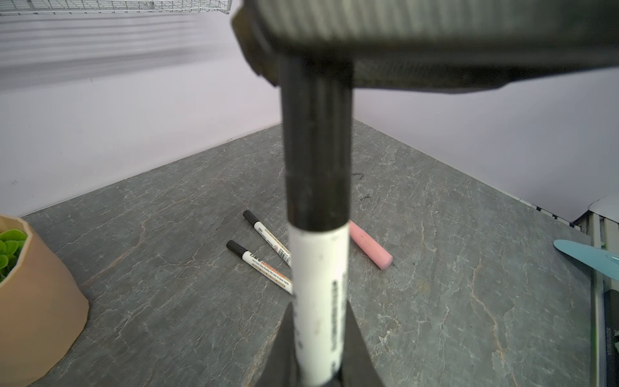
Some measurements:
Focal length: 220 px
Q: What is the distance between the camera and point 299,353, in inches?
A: 2.3 inches
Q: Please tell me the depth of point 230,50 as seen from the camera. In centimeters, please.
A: 49.2 centimeters
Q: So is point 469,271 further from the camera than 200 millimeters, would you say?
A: yes
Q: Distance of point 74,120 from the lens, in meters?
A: 0.368 meters
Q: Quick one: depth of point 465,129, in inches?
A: 21.5 inches
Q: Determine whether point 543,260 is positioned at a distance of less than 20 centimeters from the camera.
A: no
